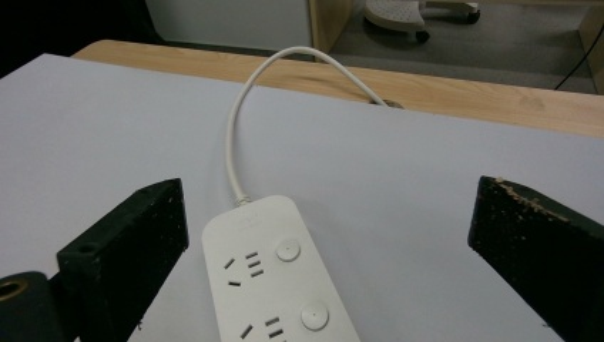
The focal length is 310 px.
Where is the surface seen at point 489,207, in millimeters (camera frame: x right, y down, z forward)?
(54, 11, 89)

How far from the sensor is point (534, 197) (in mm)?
79

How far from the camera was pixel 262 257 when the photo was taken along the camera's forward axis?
191 mm

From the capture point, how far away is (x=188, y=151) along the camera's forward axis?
12.37 inches

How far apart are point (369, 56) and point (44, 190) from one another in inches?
58.15

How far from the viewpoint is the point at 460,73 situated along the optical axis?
4.412 ft

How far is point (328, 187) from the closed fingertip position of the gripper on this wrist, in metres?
0.151

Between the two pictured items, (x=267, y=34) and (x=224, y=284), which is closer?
(x=224, y=284)

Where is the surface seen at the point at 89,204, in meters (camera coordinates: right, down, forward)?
(-0.193, 0.031, 0.280)

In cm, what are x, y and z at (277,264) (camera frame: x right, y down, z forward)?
(-1.5, 5.7, 18.7)

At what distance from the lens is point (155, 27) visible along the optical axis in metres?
1.441

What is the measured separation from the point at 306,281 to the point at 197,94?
295mm

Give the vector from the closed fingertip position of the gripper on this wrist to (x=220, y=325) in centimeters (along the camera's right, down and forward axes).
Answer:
(-5.3, 7.7, 5.5)

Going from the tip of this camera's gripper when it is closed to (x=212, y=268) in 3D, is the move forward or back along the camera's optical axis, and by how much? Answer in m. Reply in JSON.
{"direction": "forward", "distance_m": 0.078}

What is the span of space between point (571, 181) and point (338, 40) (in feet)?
5.252

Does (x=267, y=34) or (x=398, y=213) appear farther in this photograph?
(x=267, y=34)

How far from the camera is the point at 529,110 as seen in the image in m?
0.322

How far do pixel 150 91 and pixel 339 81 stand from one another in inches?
9.76

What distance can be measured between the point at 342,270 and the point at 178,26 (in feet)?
5.120

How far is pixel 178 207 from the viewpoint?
89 millimetres

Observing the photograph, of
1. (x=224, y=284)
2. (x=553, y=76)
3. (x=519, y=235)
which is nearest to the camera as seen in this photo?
(x=519, y=235)

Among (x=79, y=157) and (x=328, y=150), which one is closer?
(x=328, y=150)

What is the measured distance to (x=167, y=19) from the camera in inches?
56.10

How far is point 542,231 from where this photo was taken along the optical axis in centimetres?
7.3

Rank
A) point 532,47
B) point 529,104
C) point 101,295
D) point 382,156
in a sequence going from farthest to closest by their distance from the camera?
point 532,47 → point 529,104 → point 382,156 → point 101,295

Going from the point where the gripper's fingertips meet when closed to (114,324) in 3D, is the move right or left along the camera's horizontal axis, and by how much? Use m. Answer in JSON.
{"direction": "left", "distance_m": 0.047}

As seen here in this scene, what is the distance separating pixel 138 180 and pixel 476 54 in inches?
62.71
